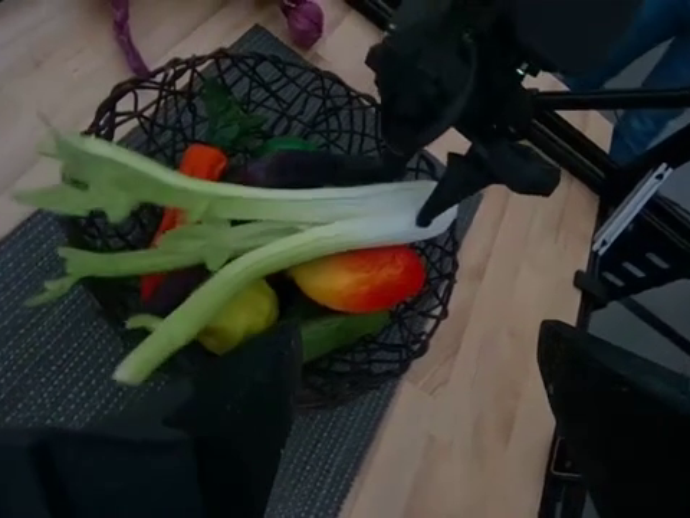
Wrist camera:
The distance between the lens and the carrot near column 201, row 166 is 16.0 in.
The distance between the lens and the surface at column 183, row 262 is 12.9 in.
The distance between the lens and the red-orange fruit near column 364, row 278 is 14.6 in.
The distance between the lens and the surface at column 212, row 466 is 2.5 in.
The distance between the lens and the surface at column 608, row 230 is 26.1 in.
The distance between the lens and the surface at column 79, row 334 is 15.2 in.
